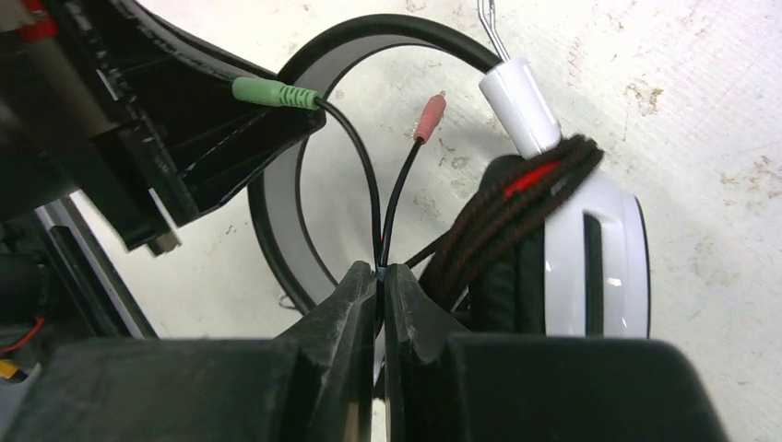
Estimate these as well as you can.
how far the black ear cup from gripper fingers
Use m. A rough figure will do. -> 0.05
